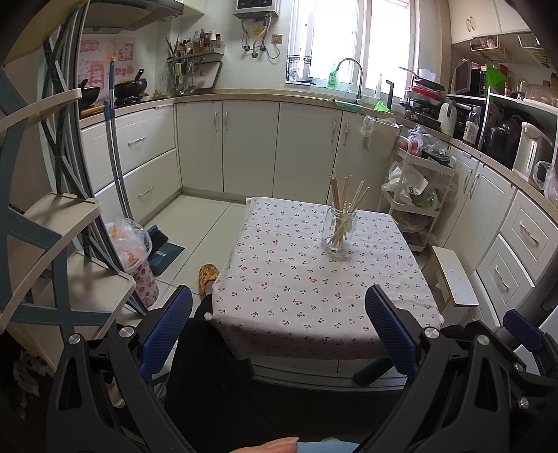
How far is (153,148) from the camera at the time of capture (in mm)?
1152

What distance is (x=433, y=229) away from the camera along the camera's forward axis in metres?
1.147

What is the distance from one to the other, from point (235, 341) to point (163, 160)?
4.397 ft

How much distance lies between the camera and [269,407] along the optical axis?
1.715 ft

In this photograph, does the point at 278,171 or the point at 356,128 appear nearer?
the point at 356,128

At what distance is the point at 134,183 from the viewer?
3.451 feet

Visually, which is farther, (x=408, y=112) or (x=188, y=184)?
(x=188, y=184)

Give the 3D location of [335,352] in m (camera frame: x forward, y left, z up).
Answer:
(0.361, -0.113, -0.247)

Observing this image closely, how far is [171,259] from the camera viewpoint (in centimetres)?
104.1

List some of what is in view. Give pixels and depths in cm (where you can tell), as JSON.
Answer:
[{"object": "clear glass jar", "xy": [339, 229]}, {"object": "desk", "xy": [279, 296], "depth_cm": 42.4}, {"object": "yellow slipper", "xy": [208, 274], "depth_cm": 94.1}]

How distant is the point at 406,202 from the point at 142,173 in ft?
5.121

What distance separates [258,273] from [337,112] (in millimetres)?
1057

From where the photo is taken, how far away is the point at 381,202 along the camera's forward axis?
49.93 inches

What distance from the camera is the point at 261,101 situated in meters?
1.137

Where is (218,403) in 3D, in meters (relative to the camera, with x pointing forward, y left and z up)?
(0.251, 0.096, -0.287)

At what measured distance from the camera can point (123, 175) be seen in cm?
95.9

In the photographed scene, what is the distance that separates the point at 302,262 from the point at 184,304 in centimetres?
43.5

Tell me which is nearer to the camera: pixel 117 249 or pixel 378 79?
pixel 117 249
